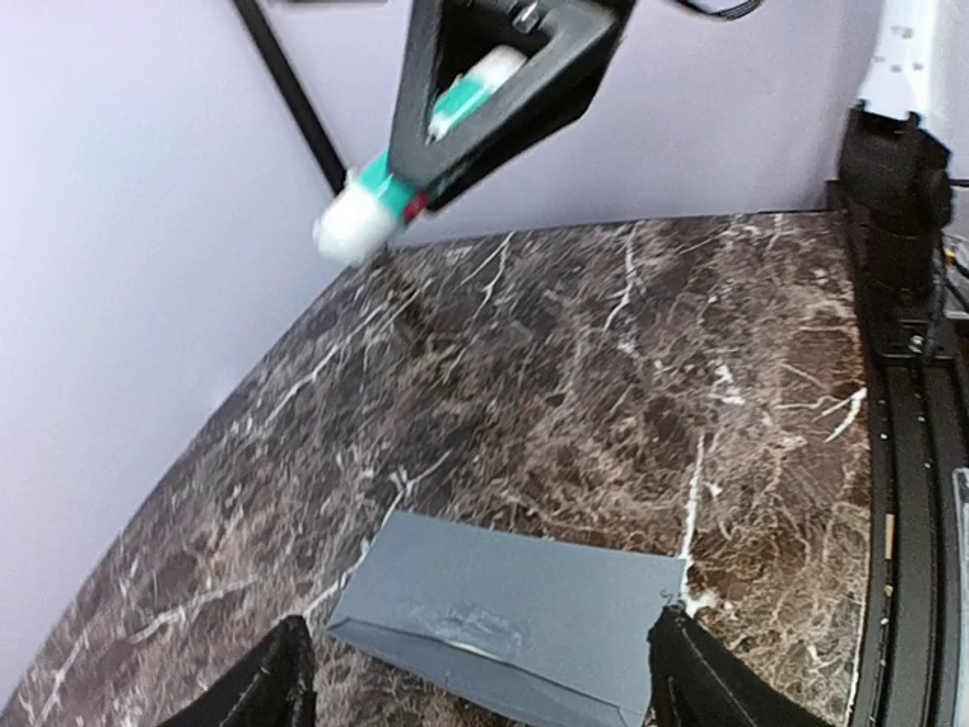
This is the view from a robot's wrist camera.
Would it be a mistake to say the envelope @ (530, 627) is farther from the camera than the white cap @ (355, 226)? Return JSON. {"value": "no"}
Approaching the envelope @ (530, 627) to sweep it over to the white cap @ (355, 226): come at it from the left or right, in camera terms? Return JSON. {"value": "right"}
To set a block down between the envelope @ (530, 627) and the white cap @ (355, 226) in the image, which side of the envelope @ (530, 627) should it go on, right or left? Return JSON. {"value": "left"}
